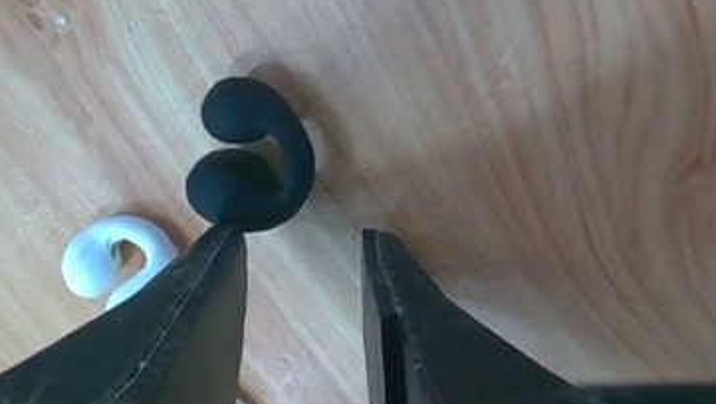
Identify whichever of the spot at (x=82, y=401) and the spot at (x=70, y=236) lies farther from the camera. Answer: The spot at (x=70, y=236)
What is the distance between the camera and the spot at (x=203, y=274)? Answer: 11.6 cm
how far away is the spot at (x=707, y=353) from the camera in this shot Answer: 13.5 cm
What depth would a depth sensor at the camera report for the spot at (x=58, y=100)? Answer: 17.3 cm
